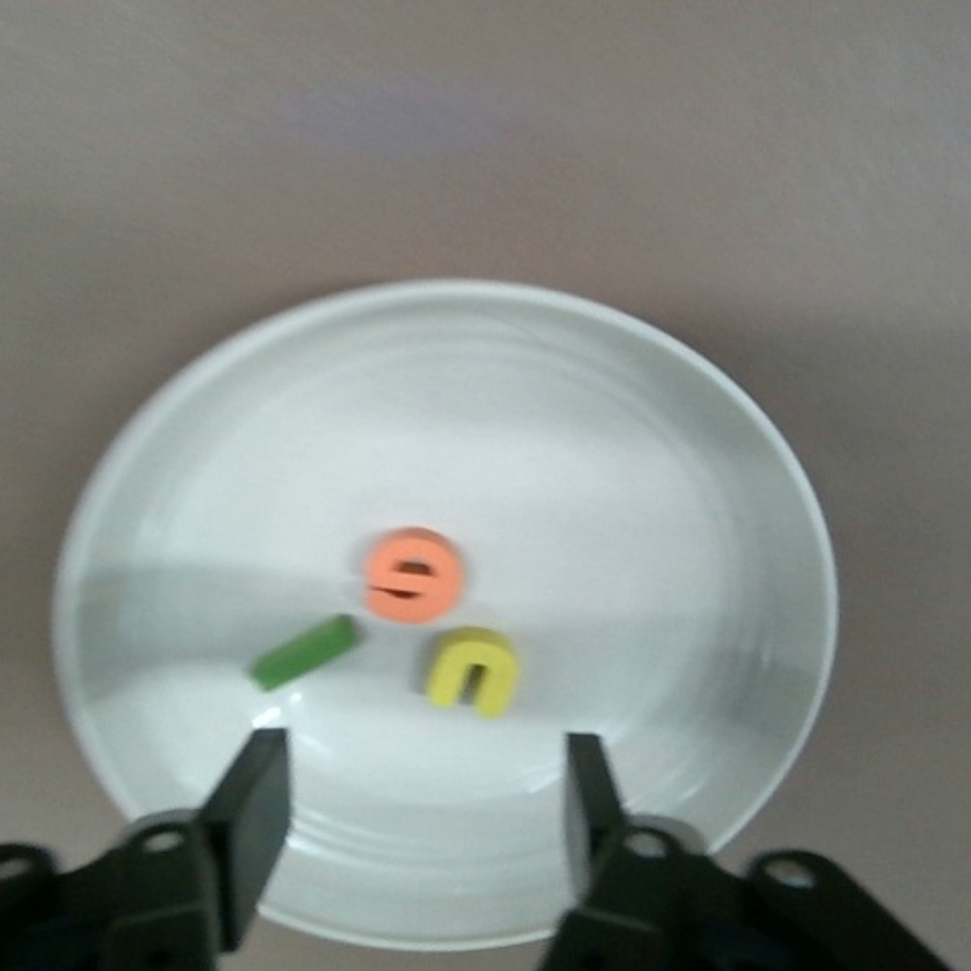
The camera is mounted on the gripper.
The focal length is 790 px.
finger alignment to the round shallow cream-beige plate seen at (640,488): right 5.3cm / up 5.4cm
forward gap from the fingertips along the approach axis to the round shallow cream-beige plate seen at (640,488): 4.9cm
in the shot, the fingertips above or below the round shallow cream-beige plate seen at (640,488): below
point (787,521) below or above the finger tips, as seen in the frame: above
